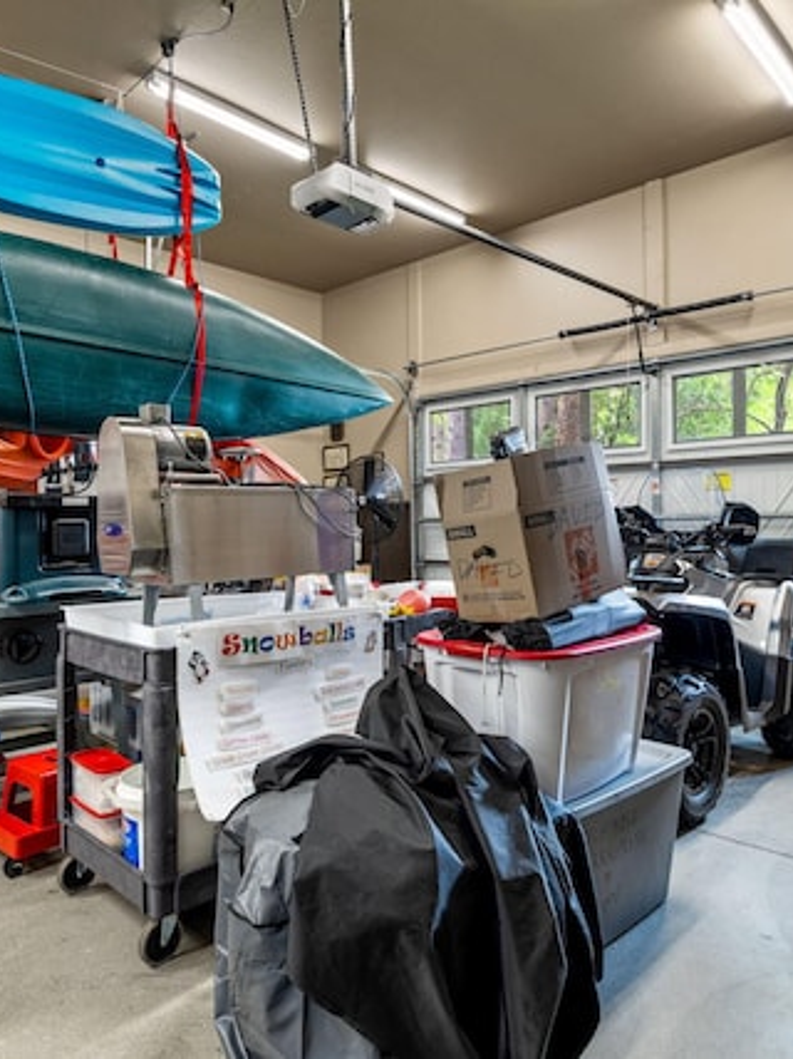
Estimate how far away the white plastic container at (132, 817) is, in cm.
194.2
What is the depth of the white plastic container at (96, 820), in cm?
209.2
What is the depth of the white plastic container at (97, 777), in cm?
216.0
